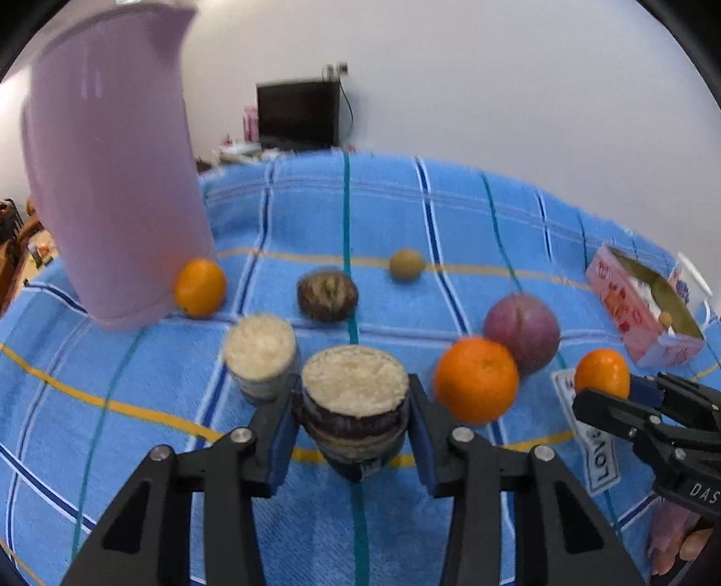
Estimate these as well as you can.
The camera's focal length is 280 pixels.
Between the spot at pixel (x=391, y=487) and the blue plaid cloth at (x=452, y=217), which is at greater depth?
The blue plaid cloth at (x=452, y=217).
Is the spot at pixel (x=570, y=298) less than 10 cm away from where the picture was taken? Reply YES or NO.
NO.
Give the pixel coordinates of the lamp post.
Not visible.
